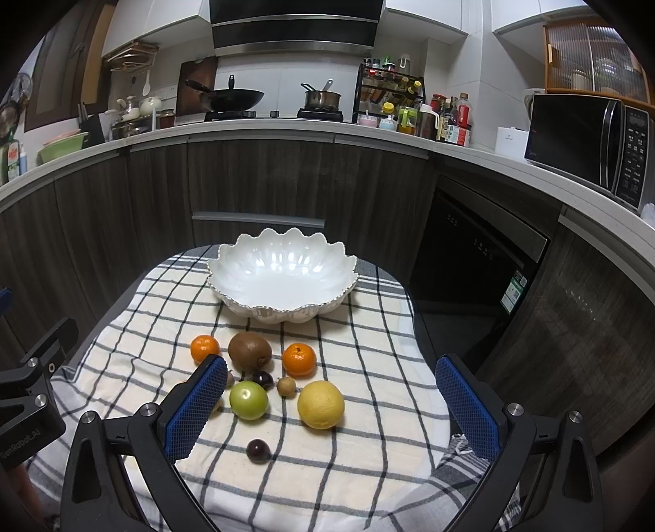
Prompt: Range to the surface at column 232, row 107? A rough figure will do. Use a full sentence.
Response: The surface at column 232, row 107 appears at a camera distance of 0.90 m.

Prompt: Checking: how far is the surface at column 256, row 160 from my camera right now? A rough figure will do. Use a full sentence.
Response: Measured from the camera, the surface at column 256, row 160 is 0.84 m away.

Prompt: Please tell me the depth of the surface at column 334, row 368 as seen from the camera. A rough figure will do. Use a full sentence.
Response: In this image, the depth of the surface at column 334, row 368 is roughly 0.35 m.

